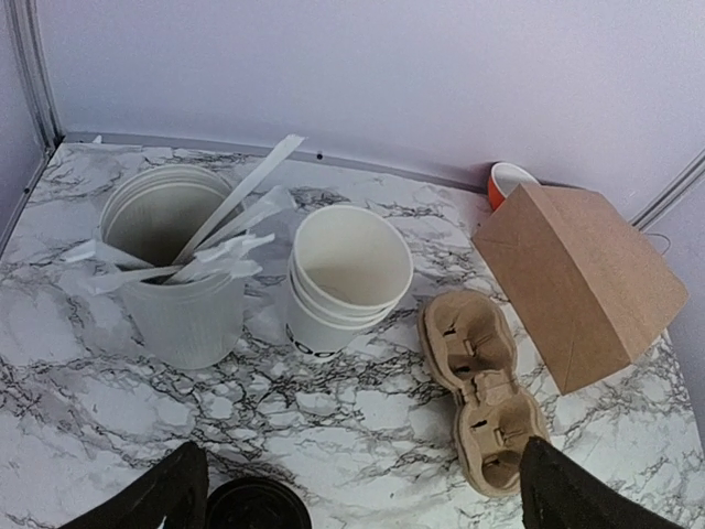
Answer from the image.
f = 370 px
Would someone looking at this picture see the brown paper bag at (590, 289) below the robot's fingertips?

no

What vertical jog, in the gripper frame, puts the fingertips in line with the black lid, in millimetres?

down by 183 mm

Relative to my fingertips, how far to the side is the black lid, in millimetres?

left by 89 mm

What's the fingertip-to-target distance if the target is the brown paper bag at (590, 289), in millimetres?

382 mm

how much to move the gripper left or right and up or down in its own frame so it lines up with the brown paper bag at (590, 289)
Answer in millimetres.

right by 262 mm, down by 84 mm

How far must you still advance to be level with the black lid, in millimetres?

87 mm

